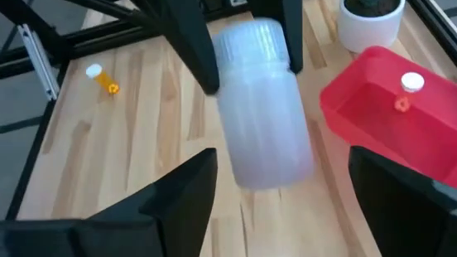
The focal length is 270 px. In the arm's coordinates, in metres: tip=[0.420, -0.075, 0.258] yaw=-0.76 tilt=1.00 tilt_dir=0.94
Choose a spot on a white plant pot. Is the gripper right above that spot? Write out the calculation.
White plant pot: pixel (373, 5)
Going straight down, the gripper lands at: (289, 162)
Offset right in the image: about 0.129 m
Offset up in the image: about 0.335 m
Image right, in the arm's axes = (cos(yaw), sin(yaw)) = (cos(-0.76), sin(-0.76)) = (0.725, -0.689)
Image up, in the arm's axes = (-sin(yaw), cos(yaw)) = (0.689, 0.725)
Move = offset right * image right + offset up * image up = 0.129 * (0.725, -0.689) + 0.335 * (0.689, 0.725) = (0.324, 0.154) m
New position = tip + move = (0.420, -0.075) + (0.324, 0.154) = (0.744, 0.079) m
Distance to move = sqrt(0.324^2 + 0.154^2) = 0.359 m
Lined up (within 0.02 m)? 0.359 >= 0.02, so no
